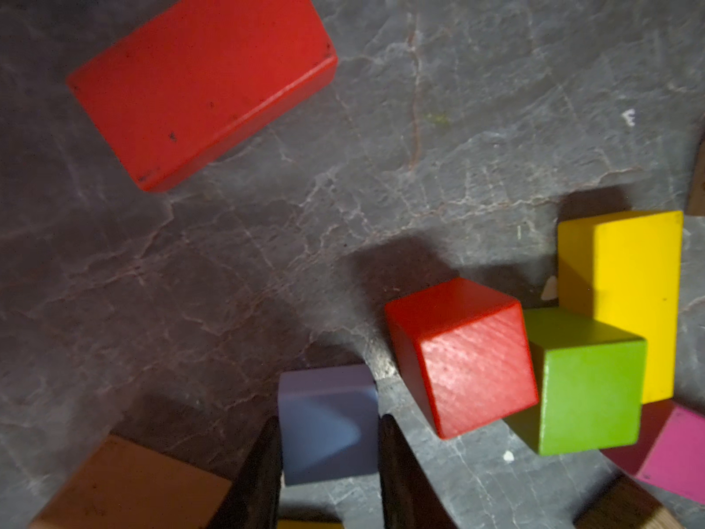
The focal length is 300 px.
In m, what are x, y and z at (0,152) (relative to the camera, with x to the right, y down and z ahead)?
(-0.100, -0.030, 0.076)

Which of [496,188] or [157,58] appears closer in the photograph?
[157,58]

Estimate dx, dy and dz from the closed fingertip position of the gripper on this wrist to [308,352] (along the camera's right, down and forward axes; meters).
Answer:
(-0.008, -0.021, 0.006)

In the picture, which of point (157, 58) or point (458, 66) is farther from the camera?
point (458, 66)

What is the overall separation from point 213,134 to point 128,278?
5.1 cm

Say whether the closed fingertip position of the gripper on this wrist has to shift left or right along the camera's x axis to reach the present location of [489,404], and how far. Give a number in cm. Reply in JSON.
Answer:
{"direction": "right", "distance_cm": 4.3}

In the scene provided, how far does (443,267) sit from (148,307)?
0.10 metres

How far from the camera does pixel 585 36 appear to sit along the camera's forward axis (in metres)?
0.10

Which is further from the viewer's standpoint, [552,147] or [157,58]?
[552,147]

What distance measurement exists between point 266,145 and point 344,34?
1.51 inches

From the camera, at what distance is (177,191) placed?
8.6cm

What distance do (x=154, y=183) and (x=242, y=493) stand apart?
2.86 inches

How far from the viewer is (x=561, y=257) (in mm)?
109

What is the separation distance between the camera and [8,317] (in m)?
0.08

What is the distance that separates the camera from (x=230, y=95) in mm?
72

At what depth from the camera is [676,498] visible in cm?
14.0

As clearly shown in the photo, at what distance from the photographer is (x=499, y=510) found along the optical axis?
12.5cm

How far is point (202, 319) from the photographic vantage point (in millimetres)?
93

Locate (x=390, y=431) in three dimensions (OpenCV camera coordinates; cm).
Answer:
(1.0, 4.4, 8.6)

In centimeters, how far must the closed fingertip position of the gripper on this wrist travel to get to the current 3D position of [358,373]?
1.9

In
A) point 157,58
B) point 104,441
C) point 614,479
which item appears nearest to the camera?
point 157,58

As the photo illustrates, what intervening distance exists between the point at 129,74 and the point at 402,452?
0.11 m

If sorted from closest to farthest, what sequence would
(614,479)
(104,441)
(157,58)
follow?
(157,58)
(104,441)
(614,479)

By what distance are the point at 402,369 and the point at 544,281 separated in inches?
2.35

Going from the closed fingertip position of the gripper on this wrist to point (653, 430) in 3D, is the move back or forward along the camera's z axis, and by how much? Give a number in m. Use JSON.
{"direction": "forward", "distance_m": 0.019}

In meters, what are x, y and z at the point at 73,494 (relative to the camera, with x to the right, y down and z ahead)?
(-0.074, 0.057, 0.073)

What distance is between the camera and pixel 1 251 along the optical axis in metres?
0.08
